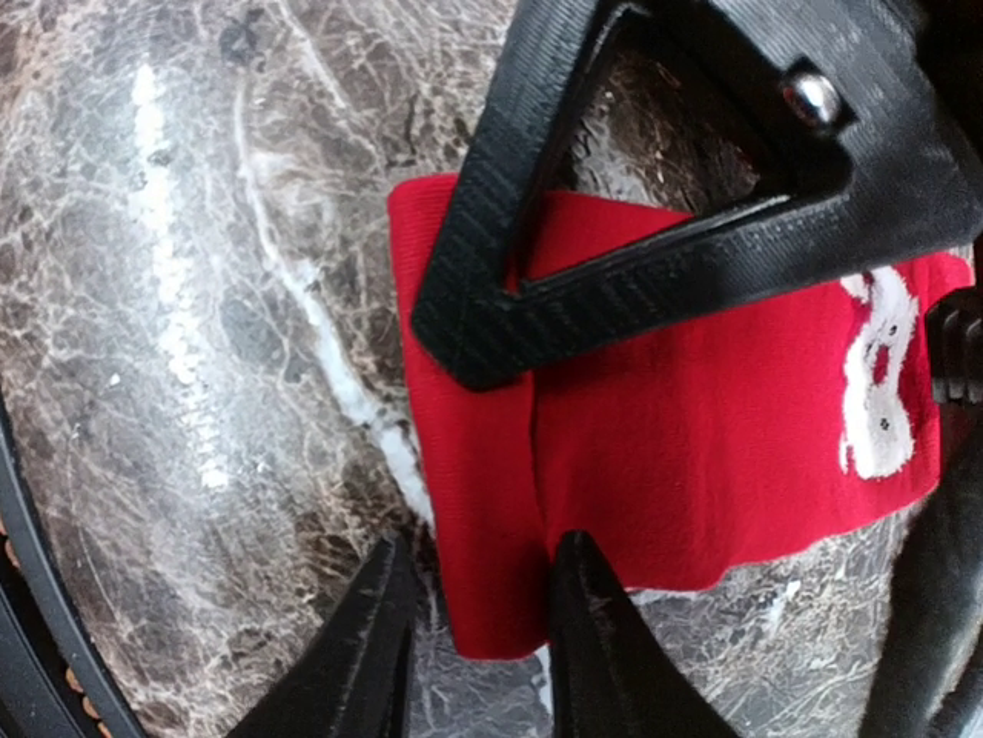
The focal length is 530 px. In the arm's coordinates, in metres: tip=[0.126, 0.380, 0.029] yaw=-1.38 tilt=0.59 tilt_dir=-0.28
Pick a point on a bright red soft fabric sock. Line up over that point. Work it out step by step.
Bright red soft fabric sock: at (711, 445)
Going straight down, the gripper lands at: (473, 544)
Error right in the image ≈ 0.051 m
Error up in the image ≈ 0.012 m
Image right, in the arm's axes = (cos(yaw), sin(yaw)) = (cos(-1.38), sin(-1.38)) = (0.190, -0.982)
Image up, in the arm's axes = (-sin(yaw), cos(yaw)) = (0.982, 0.190)
Move = error right × image right + error up × image up = 0.051 × (0.190, -0.982) + 0.012 × (0.982, 0.190) = (0.021, -0.048) m
Goal = tip + move = (0.126, 0.380) + (0.021, -0.048) = (0.147, 0.332) m
Length of the move = √(0.021² + (-0.048)²) = 0.052 m
Lined up already (within 0.02 m)? 0.052 ≥ 0.02, so no
